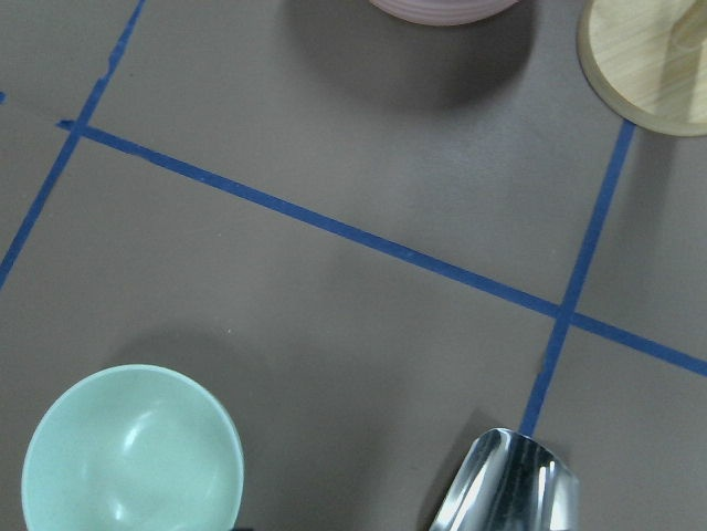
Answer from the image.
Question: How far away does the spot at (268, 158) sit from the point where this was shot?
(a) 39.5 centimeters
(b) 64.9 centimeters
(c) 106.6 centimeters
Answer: a

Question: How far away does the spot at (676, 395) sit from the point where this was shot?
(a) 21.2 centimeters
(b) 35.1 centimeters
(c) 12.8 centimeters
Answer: b

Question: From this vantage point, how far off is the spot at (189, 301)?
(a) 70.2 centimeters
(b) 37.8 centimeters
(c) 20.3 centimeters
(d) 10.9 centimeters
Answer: b

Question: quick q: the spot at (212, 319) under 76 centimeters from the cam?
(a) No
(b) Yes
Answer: b

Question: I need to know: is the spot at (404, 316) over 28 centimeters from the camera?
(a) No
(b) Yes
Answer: b

